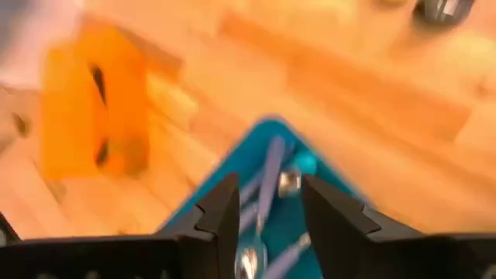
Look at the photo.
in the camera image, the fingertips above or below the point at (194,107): below
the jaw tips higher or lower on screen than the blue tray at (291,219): higher
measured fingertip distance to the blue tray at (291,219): 178 mm
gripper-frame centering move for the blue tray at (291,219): 31 mm to the right, then 120 mm down
